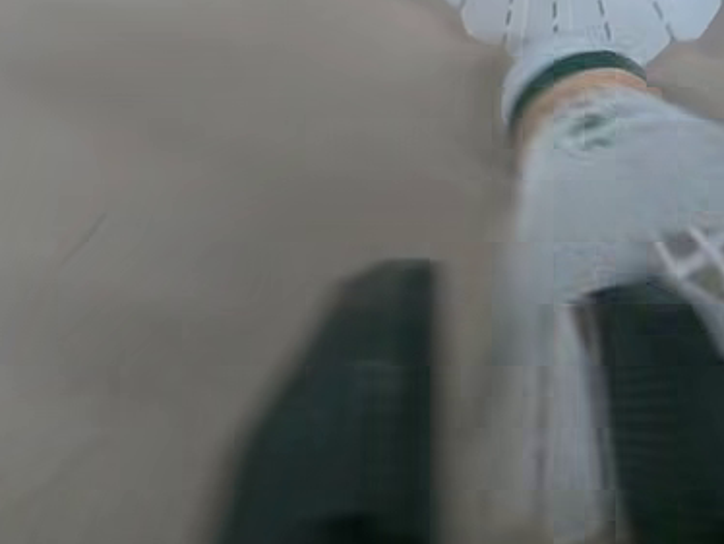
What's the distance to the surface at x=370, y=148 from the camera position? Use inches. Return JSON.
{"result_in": 6.1}
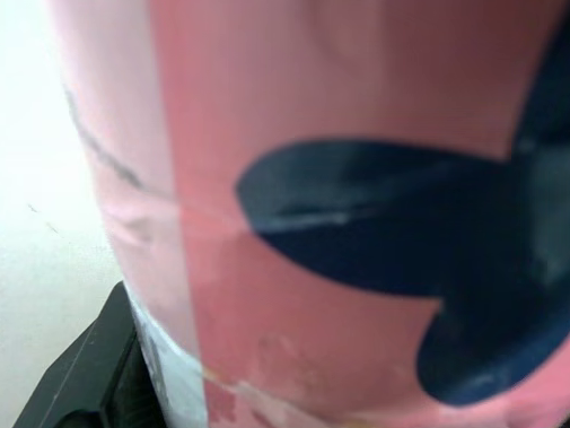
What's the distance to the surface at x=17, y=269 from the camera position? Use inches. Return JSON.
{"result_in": 4.7}
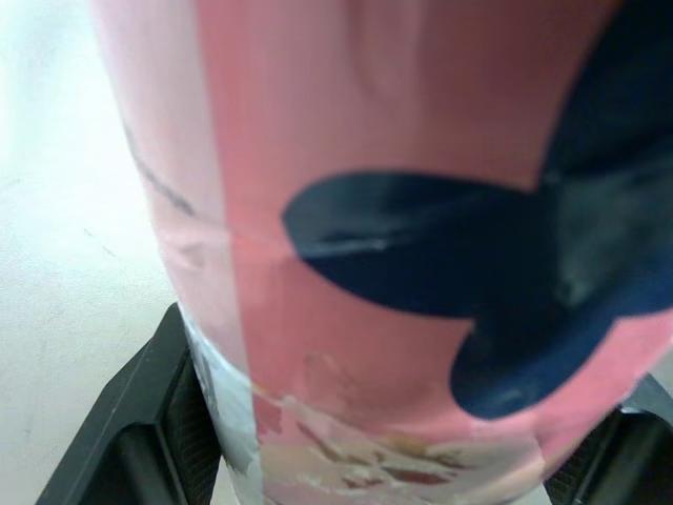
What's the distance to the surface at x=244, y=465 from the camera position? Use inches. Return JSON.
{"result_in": 2.7}
